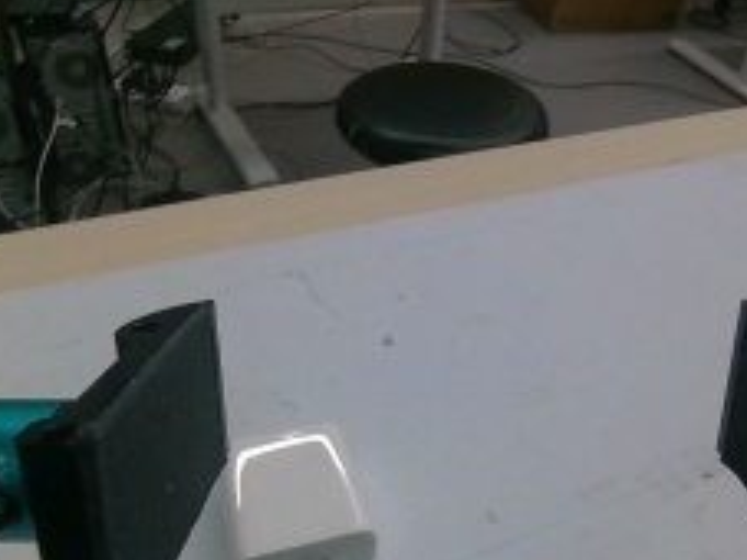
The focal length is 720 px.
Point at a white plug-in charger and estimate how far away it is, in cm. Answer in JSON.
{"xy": [301, 538], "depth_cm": 23.2}
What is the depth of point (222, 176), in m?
1.578
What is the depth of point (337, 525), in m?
0.237
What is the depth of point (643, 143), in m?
0.517
